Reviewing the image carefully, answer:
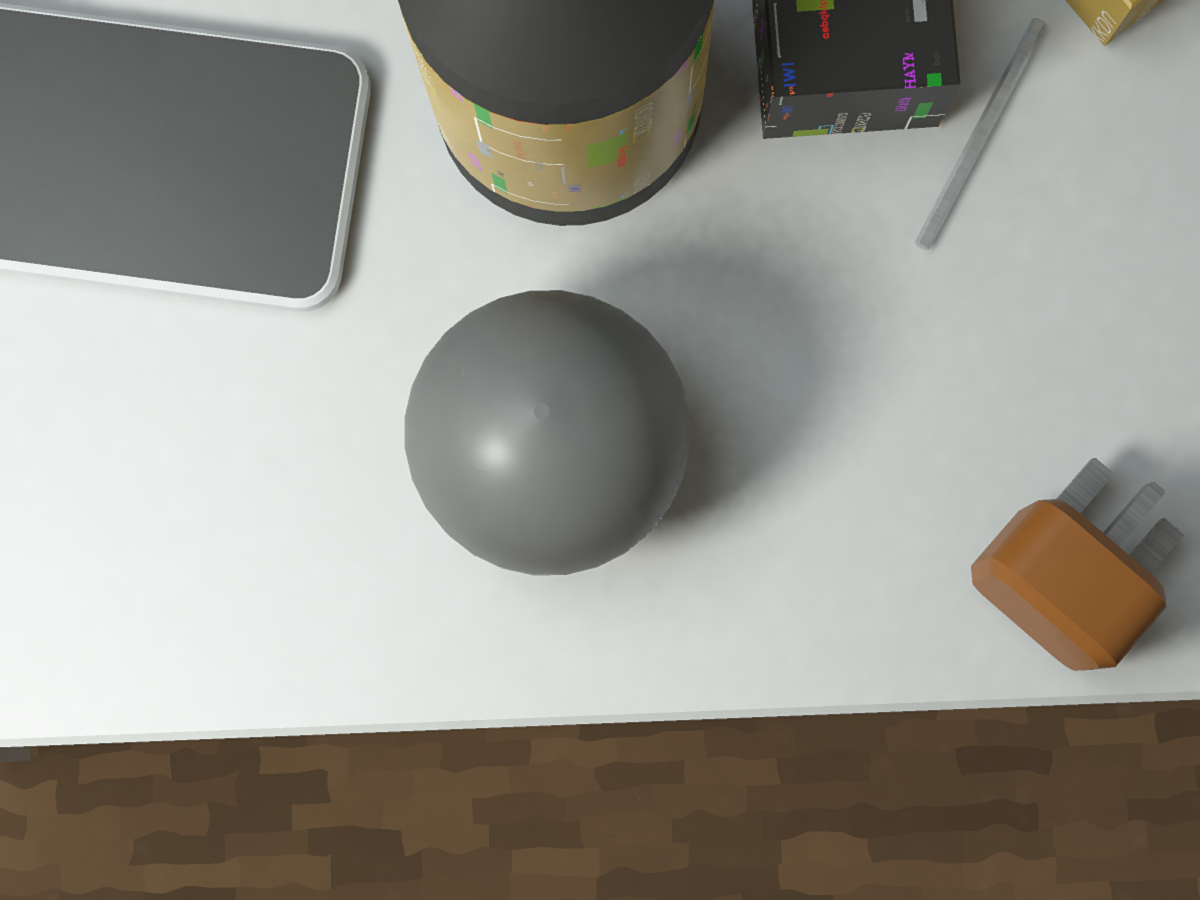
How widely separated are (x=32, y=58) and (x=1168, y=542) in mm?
307

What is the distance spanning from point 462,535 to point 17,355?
5.29 inches

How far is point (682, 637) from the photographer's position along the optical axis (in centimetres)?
50.4

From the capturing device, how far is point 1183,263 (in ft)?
1.689

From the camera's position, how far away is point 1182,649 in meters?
0.502

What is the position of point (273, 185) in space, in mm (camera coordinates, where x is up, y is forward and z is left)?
(66, 513, 82)

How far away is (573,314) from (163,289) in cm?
11.6

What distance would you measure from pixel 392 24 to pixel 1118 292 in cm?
19.7

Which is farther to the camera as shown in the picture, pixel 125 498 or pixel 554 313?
pixel 125 498

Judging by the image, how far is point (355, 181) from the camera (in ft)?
1.698

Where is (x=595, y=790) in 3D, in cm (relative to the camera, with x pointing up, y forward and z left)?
(-22.6, 135.5, 0.3)

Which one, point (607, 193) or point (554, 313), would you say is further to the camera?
point (607, 193)

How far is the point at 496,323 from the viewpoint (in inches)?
18.03

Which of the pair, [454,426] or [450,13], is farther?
[454,426]

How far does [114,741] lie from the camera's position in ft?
1.657

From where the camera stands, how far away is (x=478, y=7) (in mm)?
404

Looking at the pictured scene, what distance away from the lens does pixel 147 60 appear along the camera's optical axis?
1.697 ft
